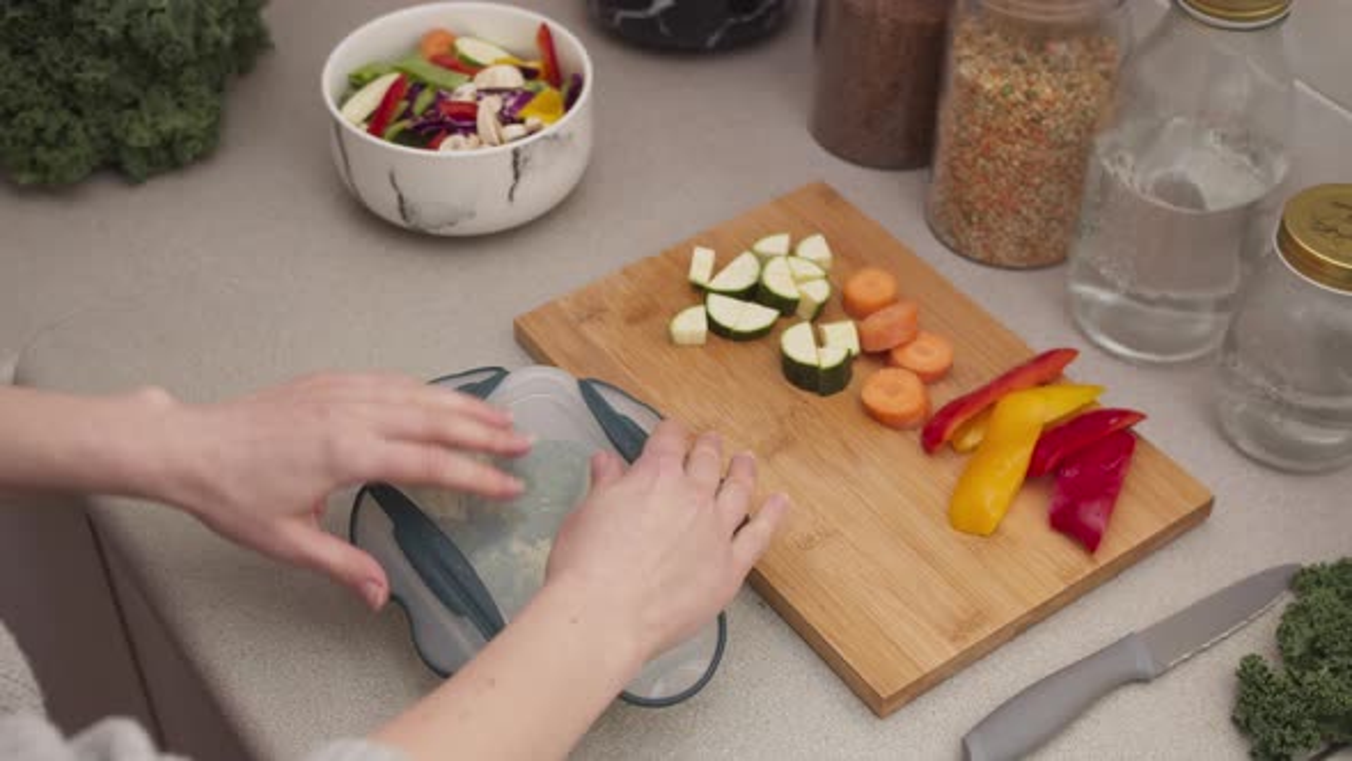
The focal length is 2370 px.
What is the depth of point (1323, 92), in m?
1.25
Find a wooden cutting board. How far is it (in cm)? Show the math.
Location: (860, 466)
Opposite edges: (606, 280), (1052, 610)
Span in the image = √((1052 − 606)² + (610 − 280)²) = 555 px
Actual span ≈ 27.5 cm
Distance = focal length × actual span / span in the image = 2370 × 27.5 / 555 = 117.4 cm
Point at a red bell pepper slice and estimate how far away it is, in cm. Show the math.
Location: (993, 395)
Opposite edges: (922, 436), (1073, 349)
Span in the image = √((1073 − 922)² + (436 − 349)²) = 174 px
Actual span ≈ 8.8 cm
Distance = focal length × actual span / span in the image = 2370 × 8.8 / 174 = 119.9 cm
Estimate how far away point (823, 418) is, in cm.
121.0
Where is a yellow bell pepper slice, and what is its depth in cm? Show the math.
Location: (1009, 454)
Opposite edges: (954, 528), (1059, 386)
Span in the image = √((1059 − 954)² + (528 − 386)²) = 177 px
Actual span ≈ 8.7 cm
Distance = focal length × actual span / span in the image = 2370 × 8.7 / 177 = 116.5 cm
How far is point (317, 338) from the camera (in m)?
1.27
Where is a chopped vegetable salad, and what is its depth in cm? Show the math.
Location: (461, 92)
Opposite edges: (340, 106), (580, 83)
Span in the image = √((580 − 340)² + (106 − 83)²) = 241 px
Actual span ≈ 13.5 cm
Distance = focal length × actual span / span in the image = 2370 × 13.5 / 241 = 132.8 cm
